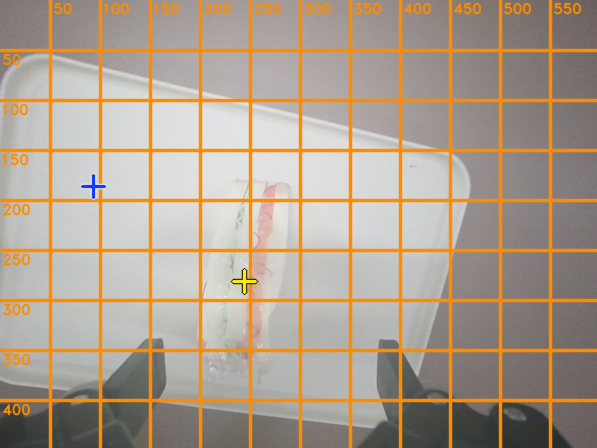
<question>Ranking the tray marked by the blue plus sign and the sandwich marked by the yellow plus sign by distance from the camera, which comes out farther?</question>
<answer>The tray.</answer>
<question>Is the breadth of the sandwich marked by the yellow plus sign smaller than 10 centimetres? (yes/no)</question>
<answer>Yes.</answer>
